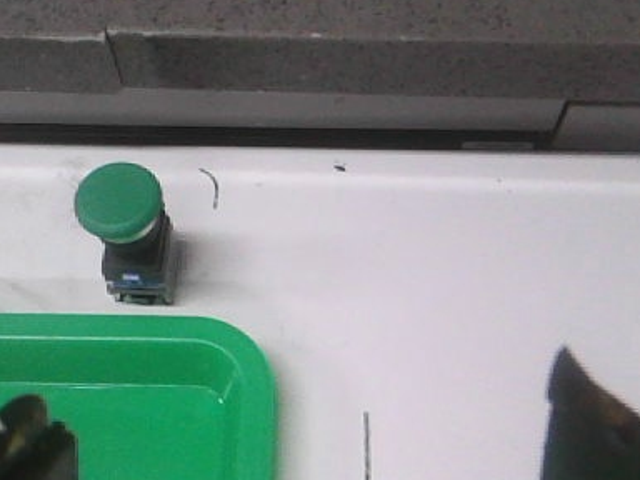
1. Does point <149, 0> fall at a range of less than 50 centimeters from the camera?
yes
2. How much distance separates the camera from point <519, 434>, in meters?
around 0.378 meters
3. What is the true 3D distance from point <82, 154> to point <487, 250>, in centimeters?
around 22.6 centimeters
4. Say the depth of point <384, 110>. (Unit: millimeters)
around 438 millimeters
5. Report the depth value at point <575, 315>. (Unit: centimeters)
around 40.7 centimeters
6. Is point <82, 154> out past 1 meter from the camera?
no
